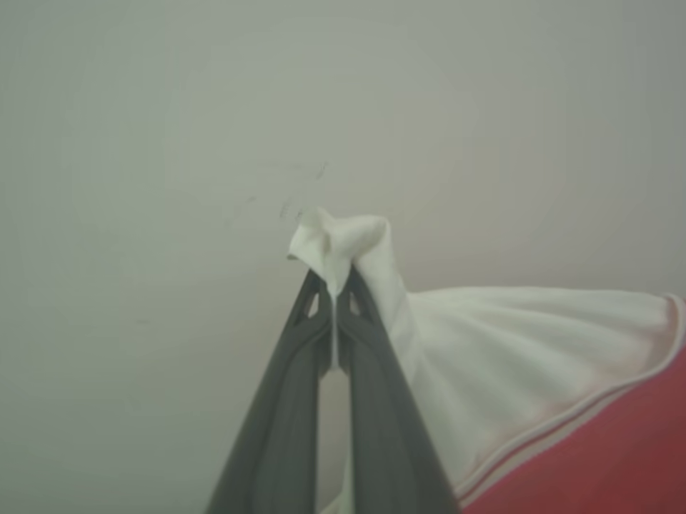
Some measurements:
### Is the separation between the spot at pixel column 601, row 220 and the camera under 50 cm? (yes/no)
Yes.

### Which is closer: the spot at pixel column 96, row 257, the spot at pixel column 635, row 229?
The spot at pixel column 96, row 257.

### Depth estimate for the spot at pixel column 357, row 108, please.
~22.9 cm.

### What's the depth to the spot at pixel column 259, row 226?
~25.5 cm.

### I'm wondering how far the spot at pixel column 93, row 387 is from the spot at pixel column 601, row 220.
~45.1 cm.

### State how much farther from the camera the spot at pixel column 93, row 387 is than the spot at pixel column 196, row 147.
~6.5 cm.

### What distance separates the spot at pixel column 259, row 226 from the spot at pixel column 635, row 229?
~31.5 cm.

